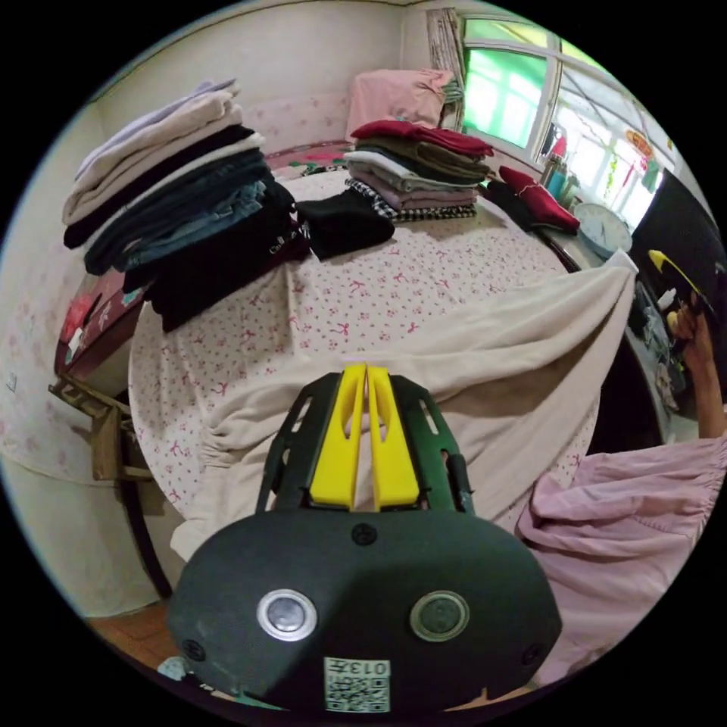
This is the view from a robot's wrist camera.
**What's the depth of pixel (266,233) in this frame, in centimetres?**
37.9cm

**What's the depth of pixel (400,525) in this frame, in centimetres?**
4.9cm

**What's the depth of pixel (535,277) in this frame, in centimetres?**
46.6cm

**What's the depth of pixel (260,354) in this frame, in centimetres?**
36.3cm

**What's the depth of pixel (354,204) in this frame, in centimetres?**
50.6cm

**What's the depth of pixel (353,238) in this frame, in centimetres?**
45.4cm

